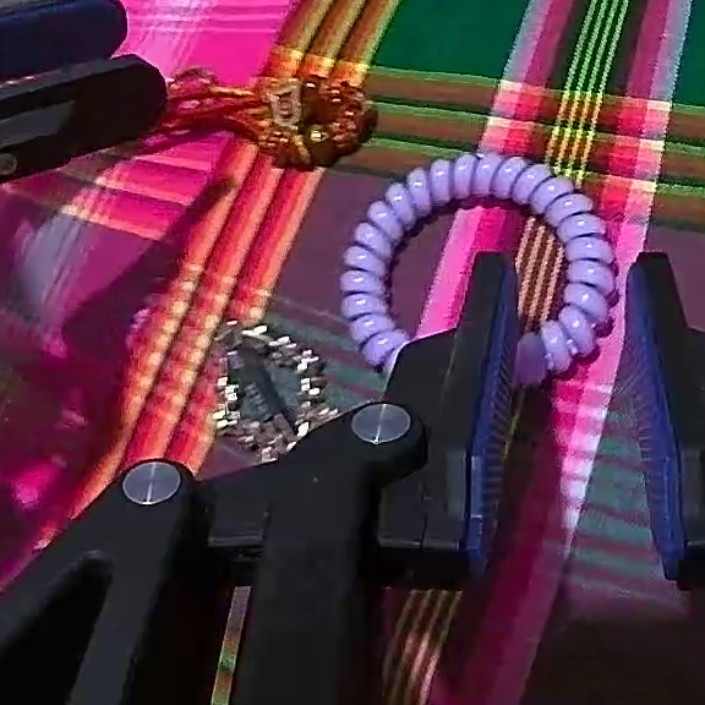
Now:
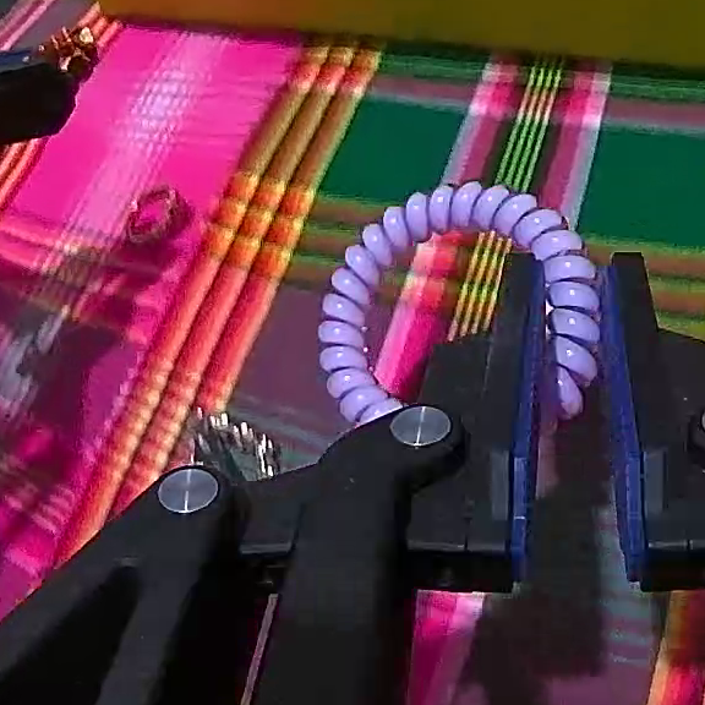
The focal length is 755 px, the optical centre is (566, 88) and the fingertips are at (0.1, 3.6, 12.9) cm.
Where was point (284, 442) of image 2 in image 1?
[331, 354]
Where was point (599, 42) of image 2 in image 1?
out of view
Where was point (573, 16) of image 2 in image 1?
out of view
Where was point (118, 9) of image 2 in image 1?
out of view
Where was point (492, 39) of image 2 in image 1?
out of view
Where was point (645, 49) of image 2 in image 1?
out of view
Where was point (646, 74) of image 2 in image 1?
out of view
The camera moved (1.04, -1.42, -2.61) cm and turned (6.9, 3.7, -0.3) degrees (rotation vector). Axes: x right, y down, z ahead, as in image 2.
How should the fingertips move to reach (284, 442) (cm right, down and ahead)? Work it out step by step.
Match in image 1: (331, 354)
Lens distortion: too large to triangulate
Depth: about 15.5 cm
Right of the camera: about -6.6 cm
Down from the camera: about 8.3 cm
Offset = (right, down, depth) - fingertips = (-6.6, 8.3, 15.5) - (0.1, 3.6, 12.9) = (-6.7, 4.7, 2.6) cm
Is that point where the fingertips would close? no
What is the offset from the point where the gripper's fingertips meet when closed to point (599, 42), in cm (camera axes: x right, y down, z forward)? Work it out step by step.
Match in image 1: out of view, so can't triangulate
Depth: about 22.1 cm
Right of the camera = (x - centre x) * depth / focal length = (599 - 566) * 22.1 / 755 = 1.0 cm
Down from the camera = (y - centre y) * depth / focal length = (42 - 88) * 22.1 / 755 = -1.3 cm
Offset = (right, down, depth) - fingertips = (1.0, -1.3, 22.1) - (0.1, 3.6, 12.9) = (0.9, -4.9, 9.2) cm
Is that point where the fingertips would close? no
